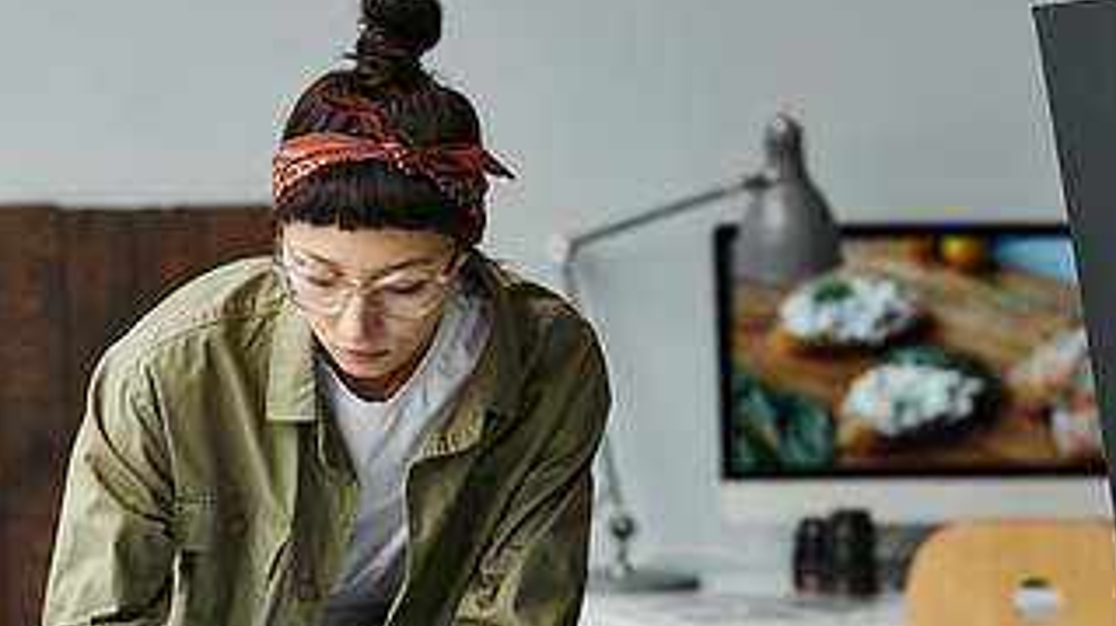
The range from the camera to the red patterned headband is 2.36 meters.
